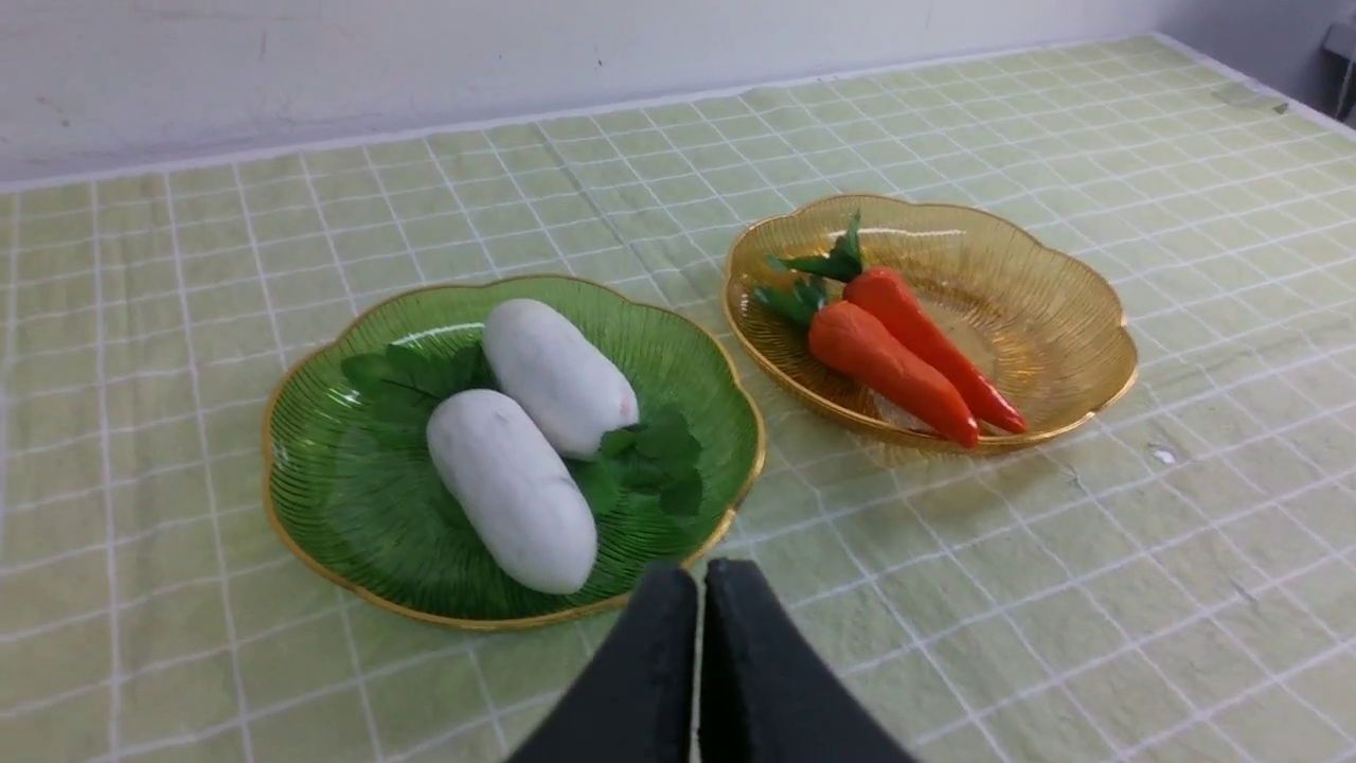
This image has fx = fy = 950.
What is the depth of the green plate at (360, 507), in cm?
46.3
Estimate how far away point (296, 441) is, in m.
0.48
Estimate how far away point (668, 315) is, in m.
0.56
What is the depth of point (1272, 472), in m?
0.55
